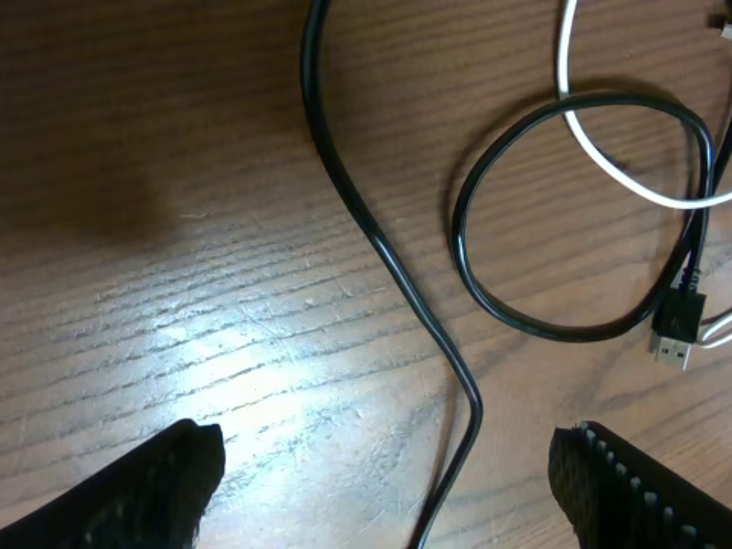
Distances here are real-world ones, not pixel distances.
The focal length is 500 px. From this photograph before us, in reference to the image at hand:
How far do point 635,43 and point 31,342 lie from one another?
0.209 m

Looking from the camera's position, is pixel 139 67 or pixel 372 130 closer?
pixel 139 67

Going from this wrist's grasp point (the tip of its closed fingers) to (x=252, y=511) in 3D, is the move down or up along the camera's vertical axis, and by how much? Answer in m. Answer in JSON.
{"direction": "down", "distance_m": 0.046}

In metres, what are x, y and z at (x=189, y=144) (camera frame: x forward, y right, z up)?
(0.131, -0.046, 0.034)

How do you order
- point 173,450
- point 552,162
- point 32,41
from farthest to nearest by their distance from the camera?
point 552,162 > point 32,41 > point 173,450

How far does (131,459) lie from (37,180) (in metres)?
0.082

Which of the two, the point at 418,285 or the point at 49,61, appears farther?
the point at 418,285

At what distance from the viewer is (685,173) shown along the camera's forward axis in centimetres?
19.1

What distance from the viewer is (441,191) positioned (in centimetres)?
15.8

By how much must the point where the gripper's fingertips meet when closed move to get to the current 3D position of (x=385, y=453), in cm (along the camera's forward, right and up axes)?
(8.5, 0.3, -3.2)

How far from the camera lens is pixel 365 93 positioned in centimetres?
14.2

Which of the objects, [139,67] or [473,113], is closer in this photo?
[139,67]

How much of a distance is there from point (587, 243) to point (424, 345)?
0.074 m

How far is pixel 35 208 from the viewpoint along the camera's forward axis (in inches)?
4.89

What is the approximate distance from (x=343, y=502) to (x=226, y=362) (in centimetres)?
7.2

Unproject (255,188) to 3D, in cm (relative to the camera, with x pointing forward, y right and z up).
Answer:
(14.0, -3.1, 2.4)

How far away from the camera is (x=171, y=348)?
145 mm

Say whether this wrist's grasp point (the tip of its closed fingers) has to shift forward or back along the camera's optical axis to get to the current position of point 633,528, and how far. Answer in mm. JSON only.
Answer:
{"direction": "back", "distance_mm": 24}

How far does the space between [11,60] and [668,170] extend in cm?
21.2

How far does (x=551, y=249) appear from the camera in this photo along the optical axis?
179 mm

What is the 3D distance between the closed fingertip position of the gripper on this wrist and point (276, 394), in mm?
72

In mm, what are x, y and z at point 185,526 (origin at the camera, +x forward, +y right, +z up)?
(90, -32, -45)

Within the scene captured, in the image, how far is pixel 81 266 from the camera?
0.131 metres

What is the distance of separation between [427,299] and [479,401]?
0.048 meters

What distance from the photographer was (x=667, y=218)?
0.194 metres

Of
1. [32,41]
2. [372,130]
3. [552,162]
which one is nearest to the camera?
[32,41]

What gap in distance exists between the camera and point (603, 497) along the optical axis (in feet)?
0.261
